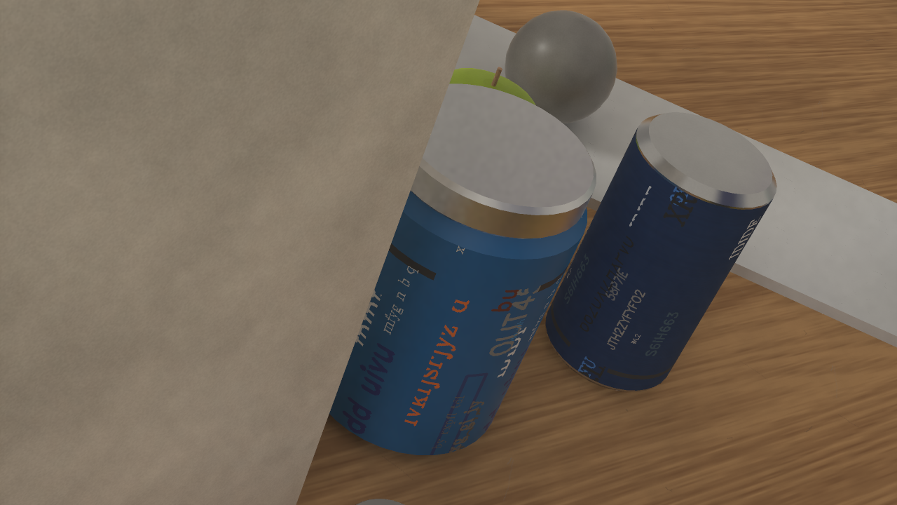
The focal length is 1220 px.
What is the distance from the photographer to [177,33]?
25.2 centimetres

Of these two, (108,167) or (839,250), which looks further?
(839,250)

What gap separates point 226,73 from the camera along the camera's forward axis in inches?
10.68

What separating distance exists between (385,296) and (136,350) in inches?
6.08

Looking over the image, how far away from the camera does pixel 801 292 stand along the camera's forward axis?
68.2 cm

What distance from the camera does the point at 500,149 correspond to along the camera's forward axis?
17.80 inches

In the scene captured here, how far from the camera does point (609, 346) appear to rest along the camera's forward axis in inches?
22.02

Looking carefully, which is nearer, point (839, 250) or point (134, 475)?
point (134, 475)

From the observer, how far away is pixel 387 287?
45.6cm

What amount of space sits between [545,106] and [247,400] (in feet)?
1.229

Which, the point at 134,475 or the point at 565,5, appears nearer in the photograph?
the point at 134,475

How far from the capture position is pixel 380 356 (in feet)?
1.552

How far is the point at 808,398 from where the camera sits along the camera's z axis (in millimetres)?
621

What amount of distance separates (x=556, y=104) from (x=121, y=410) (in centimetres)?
42.4

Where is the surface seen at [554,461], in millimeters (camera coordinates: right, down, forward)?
(46, 91, 532)

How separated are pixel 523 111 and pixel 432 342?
0.320 feet

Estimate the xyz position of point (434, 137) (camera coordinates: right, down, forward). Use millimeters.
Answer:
(-5, -42, 444)

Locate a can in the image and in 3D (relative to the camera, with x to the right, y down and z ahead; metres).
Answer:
(658, 250), at (0.090, -0.001, 0.525)

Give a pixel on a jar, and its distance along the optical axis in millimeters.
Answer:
(467, 273), 440 millimeters
